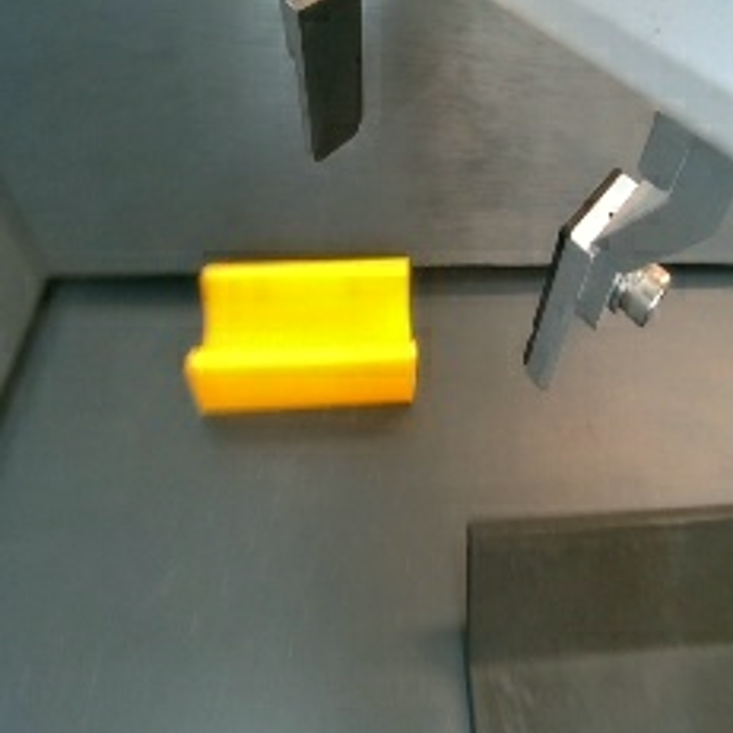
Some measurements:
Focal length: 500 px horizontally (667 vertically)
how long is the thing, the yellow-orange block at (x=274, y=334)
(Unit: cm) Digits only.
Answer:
9.9
